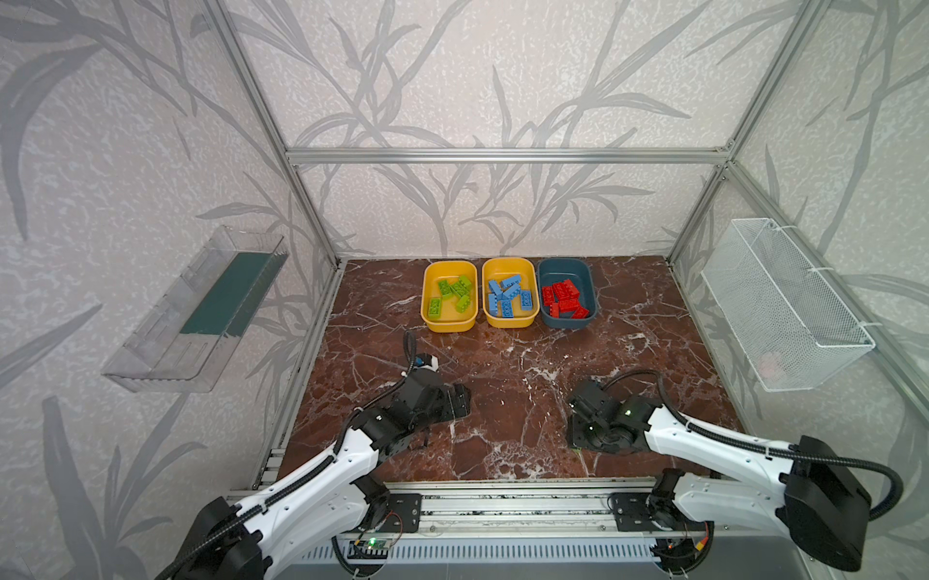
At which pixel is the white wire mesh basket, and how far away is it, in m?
(786, 324), 0.658 m
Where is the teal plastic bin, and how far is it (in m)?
(584, 281), 1.137 m
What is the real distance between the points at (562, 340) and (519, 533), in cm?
48.7
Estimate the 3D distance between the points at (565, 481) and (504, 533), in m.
0.18
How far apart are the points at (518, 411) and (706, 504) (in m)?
0.43
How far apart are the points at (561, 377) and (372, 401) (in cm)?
51.7
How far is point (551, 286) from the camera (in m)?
1.12
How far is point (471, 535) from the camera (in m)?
0.73
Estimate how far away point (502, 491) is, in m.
0.79
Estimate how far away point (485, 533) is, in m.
0.73
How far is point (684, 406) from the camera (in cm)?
90.9
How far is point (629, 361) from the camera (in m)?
0.99
